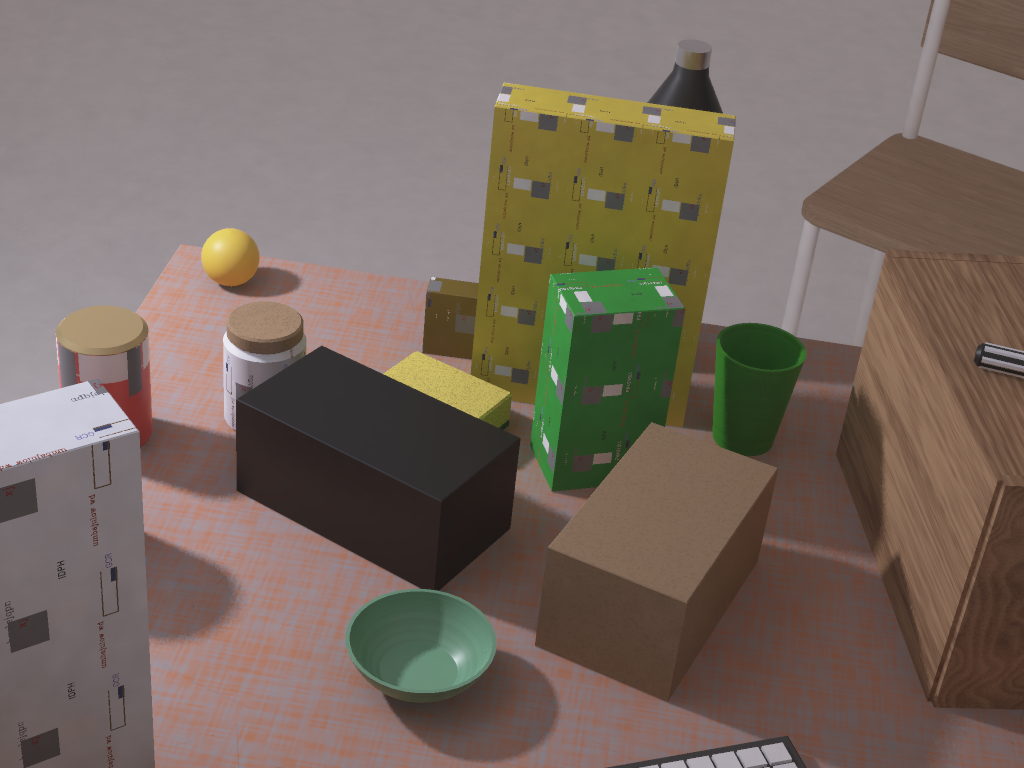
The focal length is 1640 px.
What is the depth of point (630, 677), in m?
1.21
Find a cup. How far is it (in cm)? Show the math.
Pixel: (751, 389)
Edge pixels: (715, 374), (788, 402)
Size in the image = sqrt((788 - 715)^2 + (402 - 374)^2) = 78 px
True size: about 6.8 cm
Distance from the camera = focal length * true size / size in the image = 1640 * 6.8 / 78 = 143.0 cm
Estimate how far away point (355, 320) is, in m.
1.59
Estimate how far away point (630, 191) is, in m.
1.37
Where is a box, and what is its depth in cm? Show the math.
Pixel: (602, 370)
Edge pixels: (539, 371), (671, 387)
Size in the image = sqrt((671 - 539)^2 + (387 - 371)^2) = 133 px
True size: about 11.2 cm
Distance from the camera = focal length * true size / size in the image = 1640 * 11.2 / 133 = 138.1 cm
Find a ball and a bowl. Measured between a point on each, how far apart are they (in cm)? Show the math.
Ball: at (230, 257), depth: about 159.0 cm
Bowl: at (420, 644), depth: about 122.1 cm
Offset across the image: about 37.7 cm
Depth offset = 159.0 - 122.1 = 36.9 cm
Distance = sqrt(offset across the image^2 + depth offset^2) = sqrt(37.7^2 + 36.9^2) = 52.8 cm
